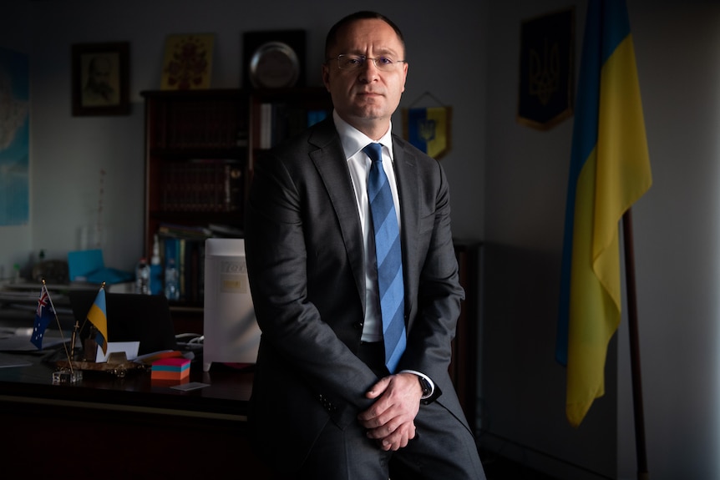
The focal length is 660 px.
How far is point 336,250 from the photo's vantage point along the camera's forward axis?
4.97ft

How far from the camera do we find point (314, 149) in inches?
61.7

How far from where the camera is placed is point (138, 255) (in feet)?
14.5

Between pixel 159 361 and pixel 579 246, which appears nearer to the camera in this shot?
pixel 159 361

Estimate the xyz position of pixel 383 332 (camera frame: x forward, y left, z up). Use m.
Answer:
(1.53, -0.05, -0.21)

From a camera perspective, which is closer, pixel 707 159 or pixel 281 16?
pixel 707 159

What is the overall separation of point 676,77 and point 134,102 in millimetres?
3255

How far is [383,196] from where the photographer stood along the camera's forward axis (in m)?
1.57

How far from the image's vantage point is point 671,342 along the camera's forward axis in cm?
284

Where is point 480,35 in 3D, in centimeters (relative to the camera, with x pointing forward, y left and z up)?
(380, -69, 118)

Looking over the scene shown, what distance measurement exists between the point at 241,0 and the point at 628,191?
2.78 metres

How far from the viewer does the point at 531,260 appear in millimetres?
3438

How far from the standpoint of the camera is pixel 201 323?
12.5 feet

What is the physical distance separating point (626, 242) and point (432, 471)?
155 centimetres

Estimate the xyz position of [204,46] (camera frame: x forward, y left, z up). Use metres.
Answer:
(4.23, 1.00, 1.24)

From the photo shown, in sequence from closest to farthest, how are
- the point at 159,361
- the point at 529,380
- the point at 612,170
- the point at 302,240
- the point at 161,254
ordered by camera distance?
the point at 302,240
the point at 159,361
the point at 612,170
the point at 529,380
the point at 161,254

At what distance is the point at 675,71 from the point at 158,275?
3017 mm

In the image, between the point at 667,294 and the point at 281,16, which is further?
the point at 281,16

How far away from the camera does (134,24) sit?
4.39 metres

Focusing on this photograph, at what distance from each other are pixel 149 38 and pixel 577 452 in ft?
11.8

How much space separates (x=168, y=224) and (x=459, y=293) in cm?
285

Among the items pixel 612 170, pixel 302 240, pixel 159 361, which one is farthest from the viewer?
pixel 612 170

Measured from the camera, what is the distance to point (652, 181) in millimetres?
2865
